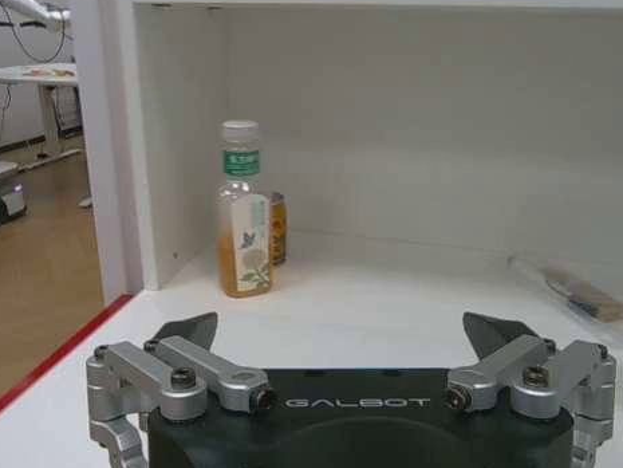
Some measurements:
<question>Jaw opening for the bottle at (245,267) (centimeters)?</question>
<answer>5.8</answer>
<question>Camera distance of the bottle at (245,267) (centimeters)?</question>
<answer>60.5</answer>
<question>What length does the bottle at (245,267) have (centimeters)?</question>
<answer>20.3</answer>
